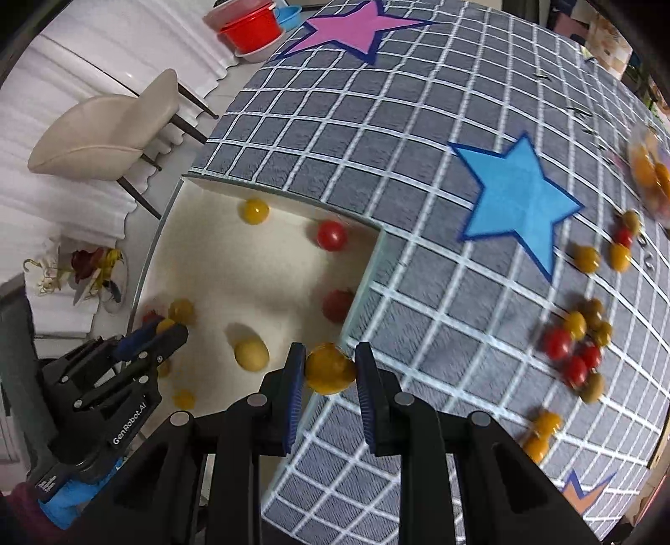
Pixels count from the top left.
Does the checked tablecloth located at 418,176 lie farther from the camera than the orange tomato located at 329,368? (yes/no)
Answer:
yes
If I'm looking through this camera, how far away is the spot at pixel 375,86?
Answer:
19.9 cm
What's the depth to the spot at pixel 352,376?
Answer:
10.8 cm
distance camera the spot at pixel 380,147
Answer:
19.0 cm
Let me know the depth of the spot at pixel 397,311.
Answer:
17.3 cm
How far from the camera would you say the spot at pixel 534,291 is?
Answer:
14.3 cm
I'd like the distance from the camera to the spot at pixel 253,295.
Answer:
20.3 cm
